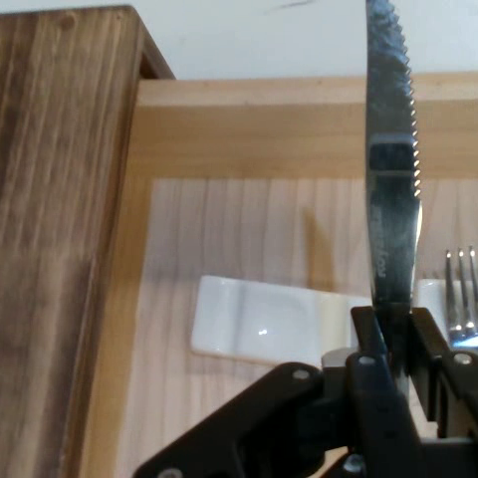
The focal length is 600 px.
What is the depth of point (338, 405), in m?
0.134
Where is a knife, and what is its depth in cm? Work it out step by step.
Pixel: (394, 209)
Endpoints: (367, 196), (419, 194)
Size in the image = √((419 − 367)² + (196 − 194)²) = 52 px
Real size ≈ 1.4 cm
Depth = focal length × real size / size in the image = 600 × 1.4 / 52 = 16.2 cm
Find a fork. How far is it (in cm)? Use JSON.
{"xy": [476, 328], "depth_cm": 30.6}
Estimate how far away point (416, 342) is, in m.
0.161
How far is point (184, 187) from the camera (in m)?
0.384
